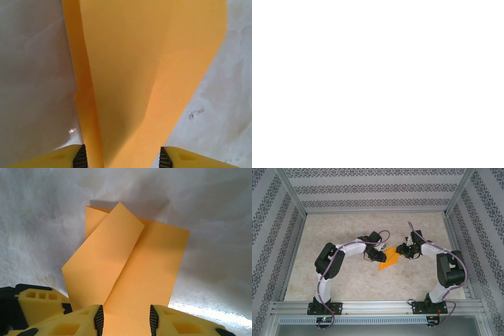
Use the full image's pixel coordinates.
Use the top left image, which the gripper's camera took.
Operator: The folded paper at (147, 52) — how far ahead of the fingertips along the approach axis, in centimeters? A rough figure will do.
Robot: About 3 centimeters, forward only.
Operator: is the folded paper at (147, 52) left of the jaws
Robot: No.
